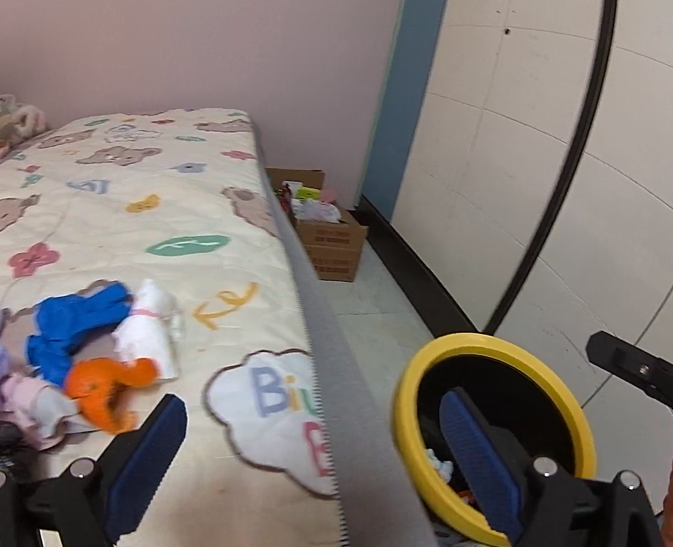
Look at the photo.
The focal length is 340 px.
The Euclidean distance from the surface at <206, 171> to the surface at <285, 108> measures 1.039 m.
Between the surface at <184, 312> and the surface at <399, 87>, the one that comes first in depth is the surface at <184, 312>.
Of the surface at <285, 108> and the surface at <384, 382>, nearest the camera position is the surface at <384, 382>.
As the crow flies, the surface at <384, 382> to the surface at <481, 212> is 0.624 m.
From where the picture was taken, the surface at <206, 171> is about 0.652 m away.
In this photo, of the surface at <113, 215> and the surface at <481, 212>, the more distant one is the surface at <481, 212>.
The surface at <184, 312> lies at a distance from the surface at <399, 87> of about 1.513 m.
